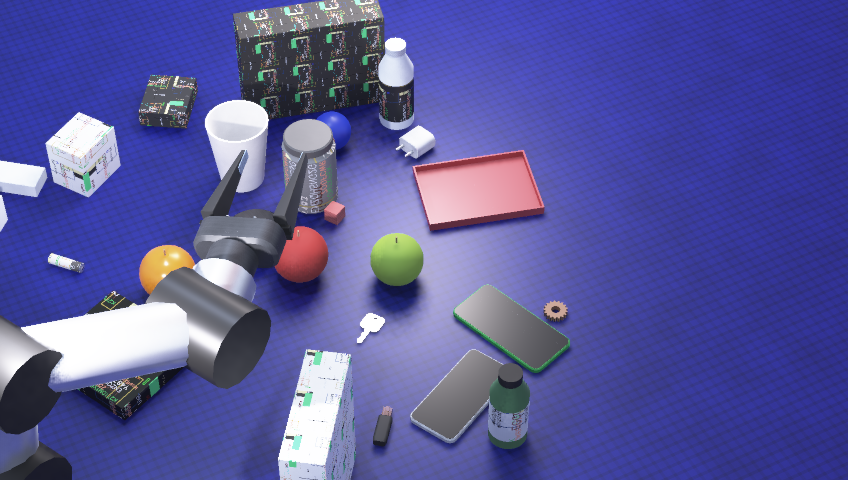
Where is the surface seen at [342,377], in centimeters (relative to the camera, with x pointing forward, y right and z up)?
(201.9, -9.4, -15.9)

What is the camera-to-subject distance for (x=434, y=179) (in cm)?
252.3

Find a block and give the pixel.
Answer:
[334,212]

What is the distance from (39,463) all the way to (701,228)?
1.022 meters

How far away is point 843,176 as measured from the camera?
253.0cm

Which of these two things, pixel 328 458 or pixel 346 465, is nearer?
pixel 328 458

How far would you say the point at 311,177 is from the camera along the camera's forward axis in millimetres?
2420

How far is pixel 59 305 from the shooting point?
2.359 m

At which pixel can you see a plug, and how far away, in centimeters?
[416,142], 254.5 centimeters

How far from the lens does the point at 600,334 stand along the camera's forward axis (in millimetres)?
2321

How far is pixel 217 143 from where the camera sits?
2.435 m

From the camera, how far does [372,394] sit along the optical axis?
2.251 m

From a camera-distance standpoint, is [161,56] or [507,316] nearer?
[507,316]

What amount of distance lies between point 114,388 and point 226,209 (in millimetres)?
313

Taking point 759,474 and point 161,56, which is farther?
point 161,56

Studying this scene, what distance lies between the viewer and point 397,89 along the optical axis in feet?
8.345

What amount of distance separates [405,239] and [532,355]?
0.774 ft

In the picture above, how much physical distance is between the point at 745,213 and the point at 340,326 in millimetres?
607

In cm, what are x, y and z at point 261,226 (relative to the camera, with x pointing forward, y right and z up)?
(200.3, -18.7, 1.6)
